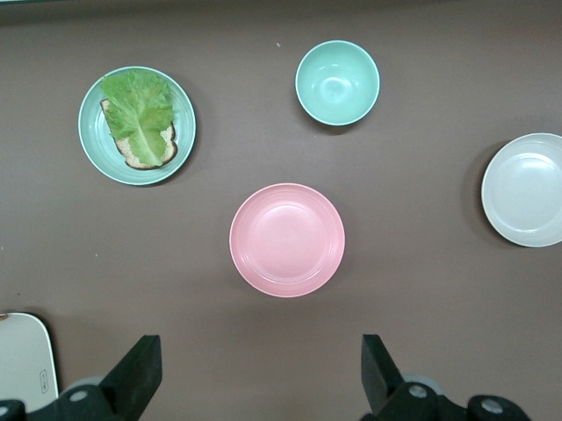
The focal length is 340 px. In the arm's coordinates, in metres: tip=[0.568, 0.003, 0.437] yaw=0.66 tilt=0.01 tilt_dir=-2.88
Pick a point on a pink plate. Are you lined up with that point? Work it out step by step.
Pink plate: at (287, 237)
Going straight down, the gripper lands at: (280, 228)
Error right in the image: about 0.013 m
Error up in the image: about -0.015 m
Image right, in the arm's axes = (cos(yaw), sin(yaw)) = (cos(0.66), sin(0.66)) = (0.790, 0.613)
Image up, in the arm's axes = (-sin(yaw), cos(yaw)) = (-0.613, 0.790)
Move = error right * image right + error up * image up = 0.013 * (0.790, 0.613) + (-0.015) * (-0.613, 0.790) = (0.019, -0.004) m
Target = tip + move = (0.568, 0.003) + (0.019, -0.004) = (0.587, -0.001) m
Length of the move = sqrt(0.019^2 + (-0.004)^2) = 0.019 m
Lined up (within 0.02 m)? 0.019 < 0.02, so yes
